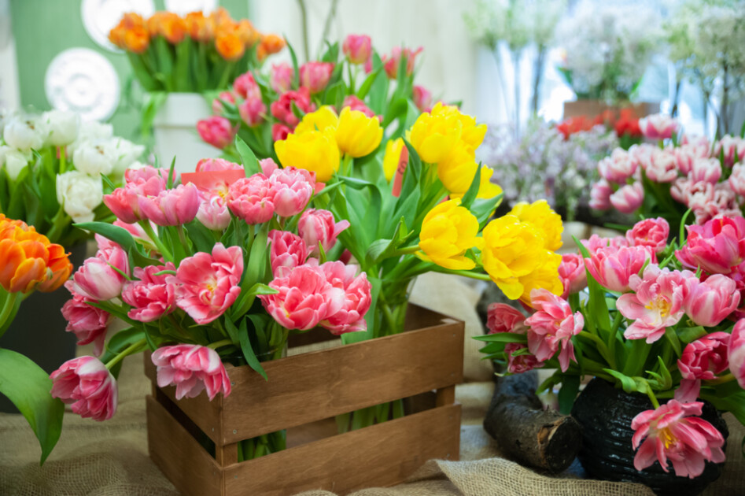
1. Confirm or deny: the wooden log is wider than 4 cm.
Yes.
2. Tell me which of the flower bouquet at x=315, y=91 and the pink tulip at x=676, y=438 is more distant from the lens. Answer in a sentence.
That would be the flower bouquet.
3. How much jaw opening does the pink tulip at x=676, y=438 require? Tell me briefly.
Just about 9.2 cm.
